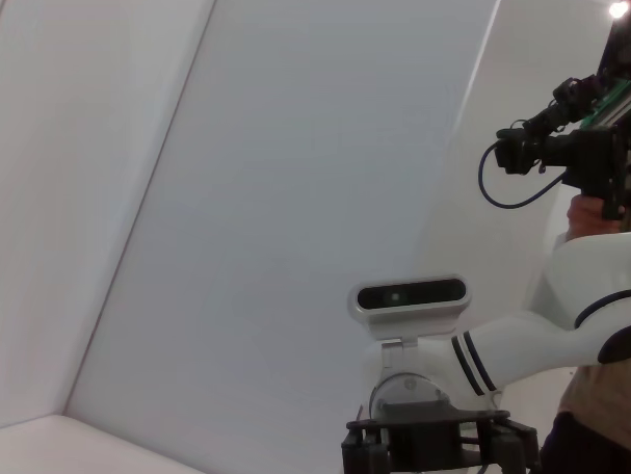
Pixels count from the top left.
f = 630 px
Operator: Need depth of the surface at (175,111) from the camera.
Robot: Somewhere near 894 mm.
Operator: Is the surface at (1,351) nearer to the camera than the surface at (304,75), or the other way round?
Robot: It's the surface at (1,351).
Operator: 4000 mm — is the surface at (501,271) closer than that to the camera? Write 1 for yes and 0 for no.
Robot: 1
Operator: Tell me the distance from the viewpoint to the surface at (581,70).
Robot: It's 1693 mm away.
